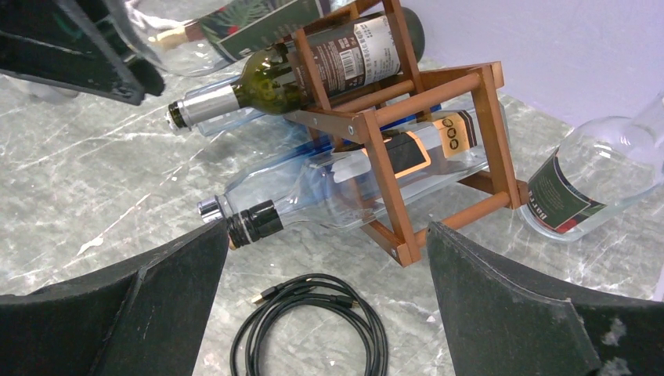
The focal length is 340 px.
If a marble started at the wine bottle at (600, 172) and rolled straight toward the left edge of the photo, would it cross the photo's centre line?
Yes
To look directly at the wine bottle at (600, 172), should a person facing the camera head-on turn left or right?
Left
